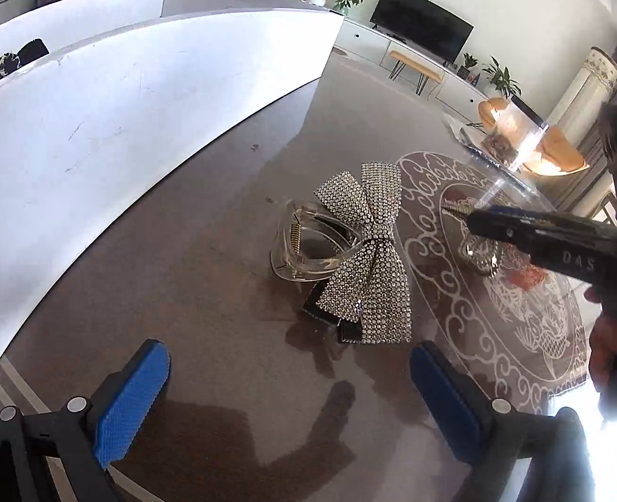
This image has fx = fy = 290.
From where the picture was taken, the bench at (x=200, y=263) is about 14 centimeters away.
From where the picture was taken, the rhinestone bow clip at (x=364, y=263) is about 12 centimeters away.
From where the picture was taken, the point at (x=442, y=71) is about 209 centimeters away.
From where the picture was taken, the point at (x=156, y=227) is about 14 centimeters away.
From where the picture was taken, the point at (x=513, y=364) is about 18 centimeters away.
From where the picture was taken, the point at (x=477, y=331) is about 18 centimeters away.
